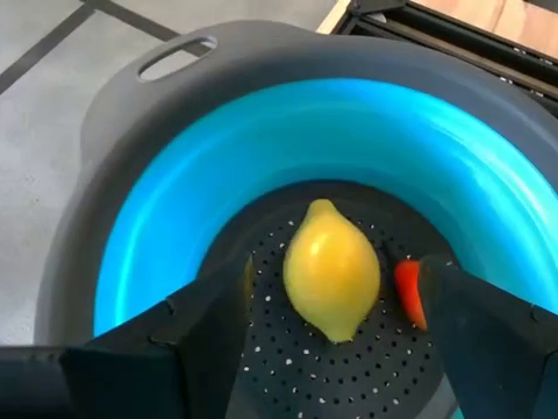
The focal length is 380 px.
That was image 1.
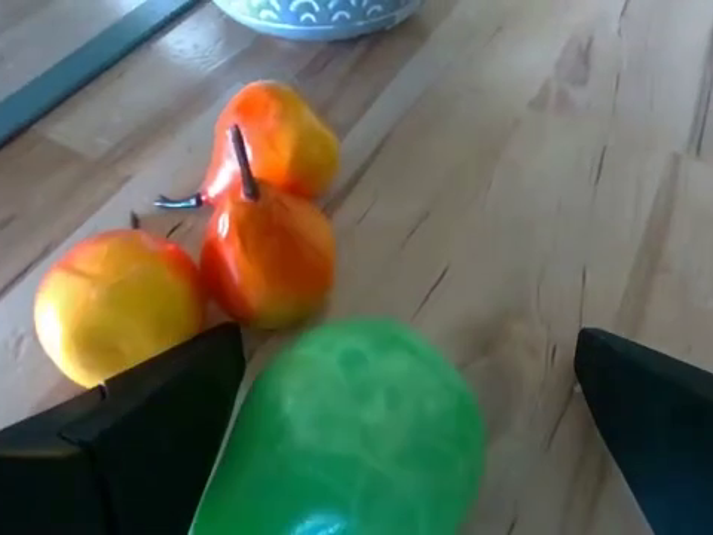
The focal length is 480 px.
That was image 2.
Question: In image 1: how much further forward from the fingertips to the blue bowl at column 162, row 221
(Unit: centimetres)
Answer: 5

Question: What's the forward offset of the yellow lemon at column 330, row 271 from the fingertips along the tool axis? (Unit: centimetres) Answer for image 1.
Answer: 4

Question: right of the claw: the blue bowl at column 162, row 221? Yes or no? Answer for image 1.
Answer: No.

